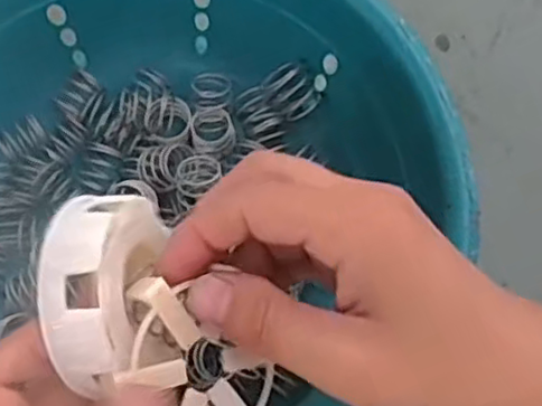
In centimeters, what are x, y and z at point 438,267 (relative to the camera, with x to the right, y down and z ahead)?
(4.9, 1.9, 22.1)

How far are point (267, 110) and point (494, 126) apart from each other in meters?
0.13

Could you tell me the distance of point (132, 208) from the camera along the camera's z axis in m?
0.24

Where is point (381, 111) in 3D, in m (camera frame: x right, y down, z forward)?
(0.049, -0.041, 0.342)

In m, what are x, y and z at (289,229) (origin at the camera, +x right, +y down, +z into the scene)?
(0.005, 0.008, 0.225)

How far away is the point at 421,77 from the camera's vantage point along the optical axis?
0.32m

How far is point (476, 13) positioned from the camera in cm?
41.7

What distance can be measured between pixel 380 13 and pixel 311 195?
0.13m

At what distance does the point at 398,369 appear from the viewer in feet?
0.70

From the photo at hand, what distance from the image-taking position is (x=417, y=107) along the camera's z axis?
1.047 ft

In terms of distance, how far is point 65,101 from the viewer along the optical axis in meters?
0.37

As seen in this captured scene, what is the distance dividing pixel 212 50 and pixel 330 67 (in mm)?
68

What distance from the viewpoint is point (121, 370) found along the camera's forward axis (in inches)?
8.71

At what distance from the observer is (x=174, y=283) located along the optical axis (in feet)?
0.77

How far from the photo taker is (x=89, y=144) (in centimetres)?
36.7
